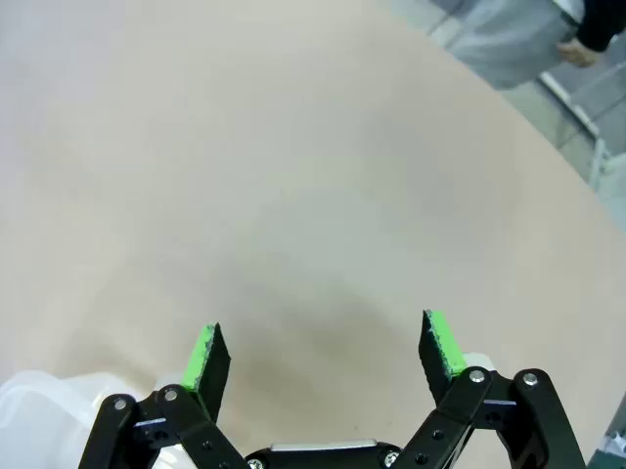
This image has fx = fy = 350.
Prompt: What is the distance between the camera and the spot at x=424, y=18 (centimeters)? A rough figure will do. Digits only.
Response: 115

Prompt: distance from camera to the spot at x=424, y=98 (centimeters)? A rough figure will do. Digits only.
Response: 28

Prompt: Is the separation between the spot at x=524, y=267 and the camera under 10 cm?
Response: No

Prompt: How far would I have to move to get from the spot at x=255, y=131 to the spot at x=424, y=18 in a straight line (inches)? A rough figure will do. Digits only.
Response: 51

